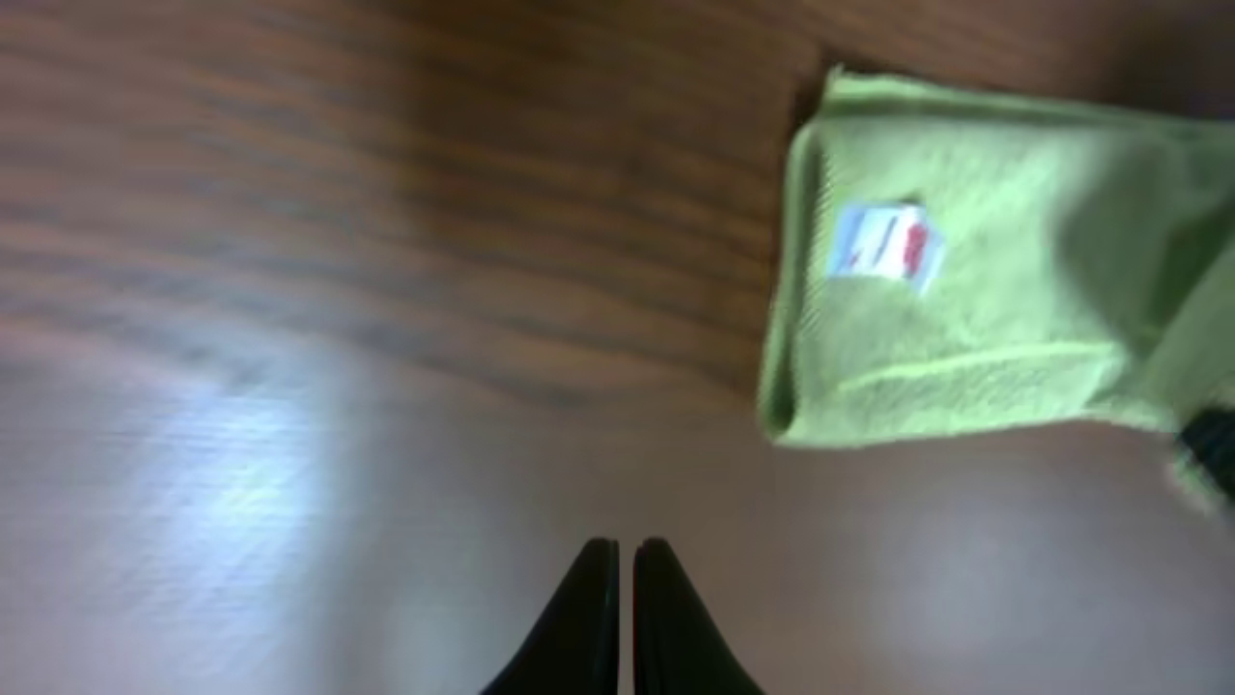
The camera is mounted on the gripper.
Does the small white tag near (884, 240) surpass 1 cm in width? Yep
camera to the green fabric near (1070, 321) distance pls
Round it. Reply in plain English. The camera is 23 cm from the green fabric near (1070, 321).
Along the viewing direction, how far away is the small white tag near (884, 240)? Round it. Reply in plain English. The depth is 19 cm.
